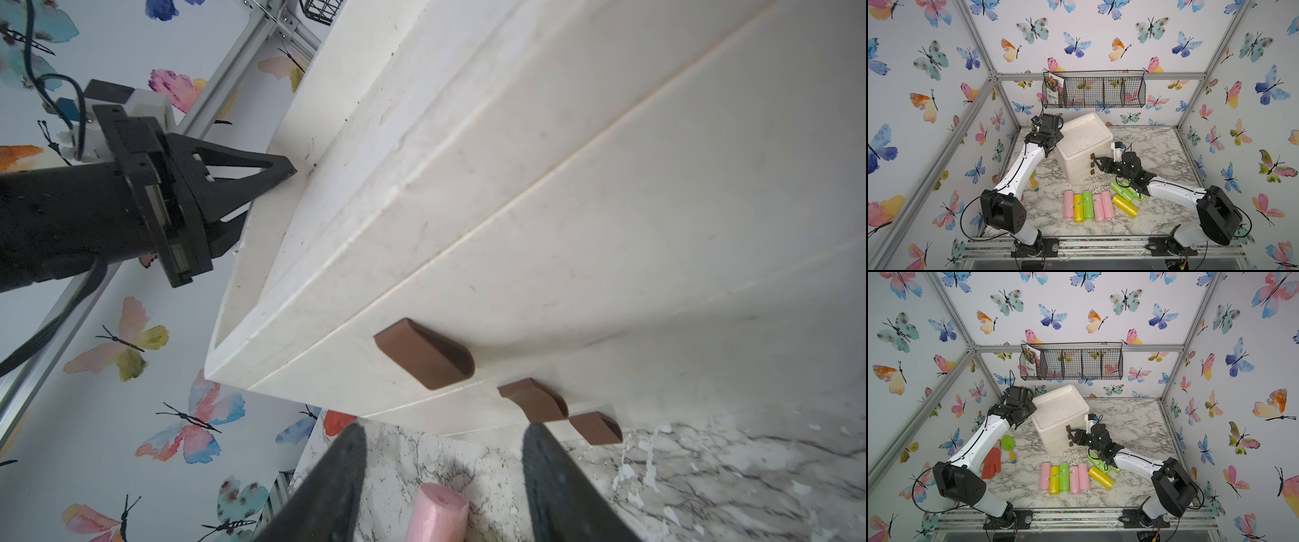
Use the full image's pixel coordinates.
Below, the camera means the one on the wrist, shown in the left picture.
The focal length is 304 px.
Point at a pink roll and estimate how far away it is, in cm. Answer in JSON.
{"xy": [435, 514], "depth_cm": 26.6}
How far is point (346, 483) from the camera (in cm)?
7.8
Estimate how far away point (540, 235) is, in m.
0.072
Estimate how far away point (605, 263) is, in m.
0.078
